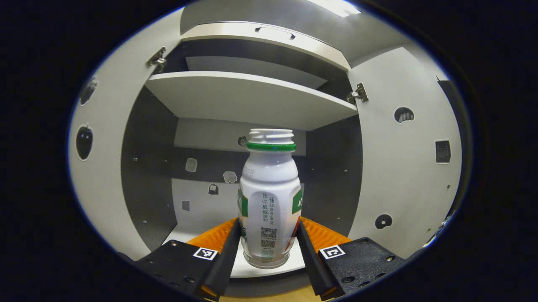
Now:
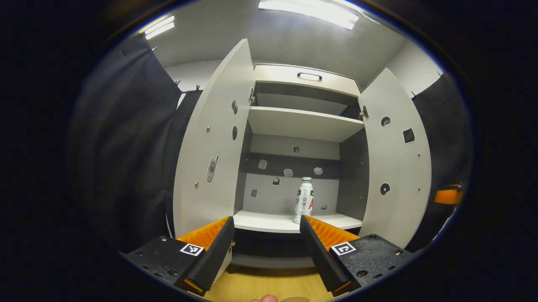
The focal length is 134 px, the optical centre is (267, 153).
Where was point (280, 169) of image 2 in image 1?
[218, 172]
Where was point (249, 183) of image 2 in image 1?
[177, 192]
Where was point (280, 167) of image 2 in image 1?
[217, 169]
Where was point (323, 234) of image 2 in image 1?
on the gripper
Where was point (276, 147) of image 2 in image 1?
[211, 137]
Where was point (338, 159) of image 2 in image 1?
[304, 154]
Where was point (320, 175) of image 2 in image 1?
hidden
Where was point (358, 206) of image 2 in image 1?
[338, 227]
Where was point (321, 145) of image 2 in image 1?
hidden
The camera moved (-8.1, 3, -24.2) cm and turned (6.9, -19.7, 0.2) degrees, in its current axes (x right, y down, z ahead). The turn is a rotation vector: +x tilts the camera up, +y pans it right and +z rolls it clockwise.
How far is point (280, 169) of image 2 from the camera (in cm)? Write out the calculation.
In image 1: (218, 172)
Lens distortion: small
Without the rotation = (218, 172) rotated by (-6.9, 19.7, -0.2) degrees = (266, 187)
Disparity in y = 187 - 169 = 18 px
Pixels from centre = 187 - 153 = 34 px
Depth = (focal length * move down - pixels from centre * move ahead) / disparity = (134 * 3 - 34 * (-24.2)) / 18 = (402 - (-822.8)) / 18 = 1224.8 / 18 = 68.0 cm
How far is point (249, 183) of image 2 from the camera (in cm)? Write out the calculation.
In image 1: (177, 192)
Lens distortion: too large to triangulate
Estimated depth: about 66.7 cm
